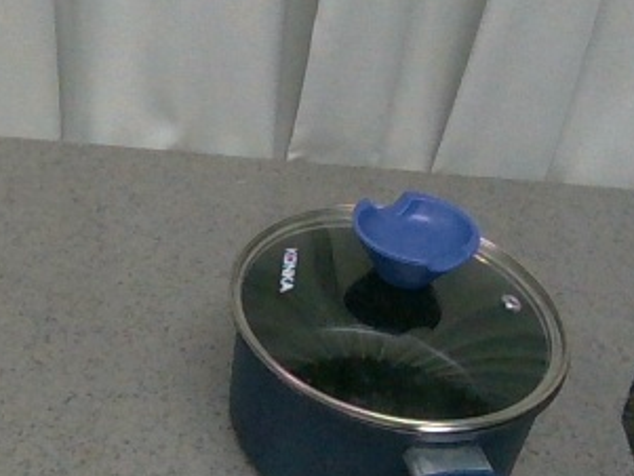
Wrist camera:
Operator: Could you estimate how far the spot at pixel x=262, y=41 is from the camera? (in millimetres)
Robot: The depth is 665mm.
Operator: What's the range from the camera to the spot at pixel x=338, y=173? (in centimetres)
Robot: The camera is 72.7cm from the spot at pixel x=338, y=173.
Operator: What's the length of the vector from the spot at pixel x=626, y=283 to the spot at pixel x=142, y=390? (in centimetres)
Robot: That's roughly 37.4cm.
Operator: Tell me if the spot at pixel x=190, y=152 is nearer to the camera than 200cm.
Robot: Yes
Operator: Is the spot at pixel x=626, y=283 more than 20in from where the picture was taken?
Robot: Yes
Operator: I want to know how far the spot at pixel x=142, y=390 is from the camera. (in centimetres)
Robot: Looks like 48.0cm.
